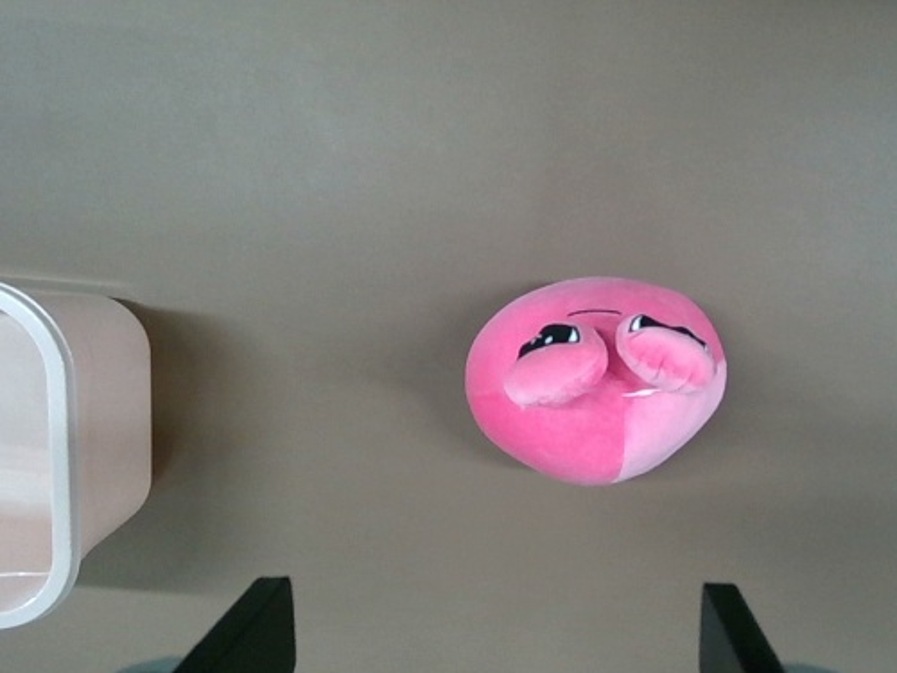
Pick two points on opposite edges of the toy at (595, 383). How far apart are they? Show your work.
True size ≈ 13.7 cm
Edge pixels: (595, 279), (595, 483)
Size in the image = 483 − 279 = 204 px
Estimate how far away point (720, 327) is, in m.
0.57
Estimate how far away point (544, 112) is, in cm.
54.3
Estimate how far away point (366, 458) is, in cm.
59.0
